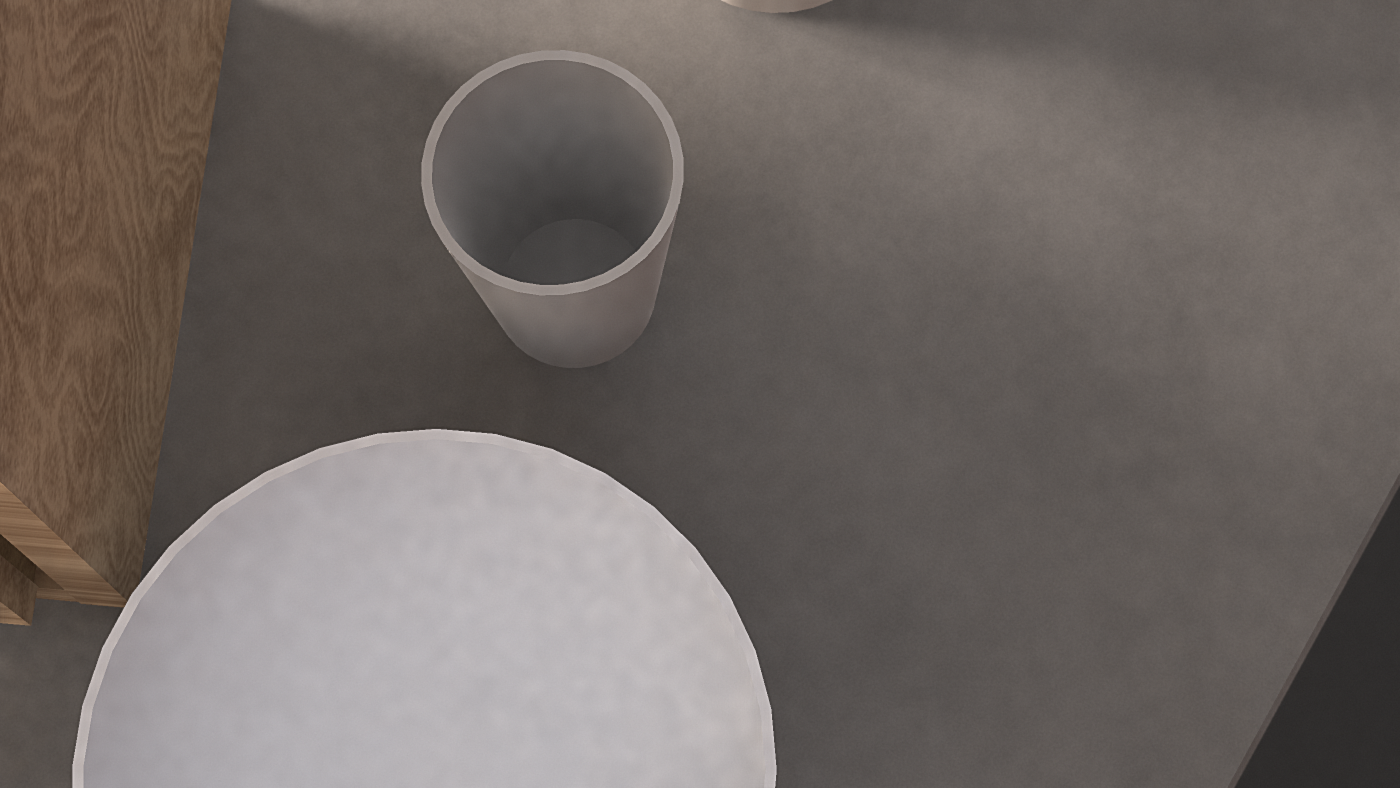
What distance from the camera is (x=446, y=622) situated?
78.3 cm

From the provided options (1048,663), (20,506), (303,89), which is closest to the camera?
(20,506)

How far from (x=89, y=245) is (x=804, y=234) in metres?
0.230

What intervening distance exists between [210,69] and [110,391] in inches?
5.31

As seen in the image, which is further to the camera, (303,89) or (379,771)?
(303,89)

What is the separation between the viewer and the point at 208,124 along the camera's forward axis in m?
0.835

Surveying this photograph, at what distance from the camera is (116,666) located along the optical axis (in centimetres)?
72.1

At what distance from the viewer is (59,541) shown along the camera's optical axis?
27.96 inches

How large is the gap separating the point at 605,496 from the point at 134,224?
0.521 ft

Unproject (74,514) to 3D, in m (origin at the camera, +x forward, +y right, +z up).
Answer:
(0.718, -0.172, -0.033)

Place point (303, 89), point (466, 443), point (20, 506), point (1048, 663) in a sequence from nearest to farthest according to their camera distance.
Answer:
point (20, 506) → point (466, 443) → point (1048, 663) → point (303, 89)

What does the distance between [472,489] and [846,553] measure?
0.119 m

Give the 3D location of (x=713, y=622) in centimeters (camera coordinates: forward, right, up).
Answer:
(73.4, 0.4, -6.4)

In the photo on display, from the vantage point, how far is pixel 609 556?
0.757 metres

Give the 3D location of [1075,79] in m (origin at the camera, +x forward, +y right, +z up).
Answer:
(0.839, 0.121, 0.101)

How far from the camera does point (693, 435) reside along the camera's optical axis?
807 millimetres

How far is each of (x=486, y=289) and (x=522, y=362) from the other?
8.6 cm

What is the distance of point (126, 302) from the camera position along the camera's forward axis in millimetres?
753

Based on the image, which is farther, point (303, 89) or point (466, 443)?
point (303, 89)

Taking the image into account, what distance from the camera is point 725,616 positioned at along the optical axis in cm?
71.9

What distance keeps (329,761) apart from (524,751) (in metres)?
0.058

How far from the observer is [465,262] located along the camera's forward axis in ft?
2.348

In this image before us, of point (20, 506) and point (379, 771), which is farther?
point (379, 771)
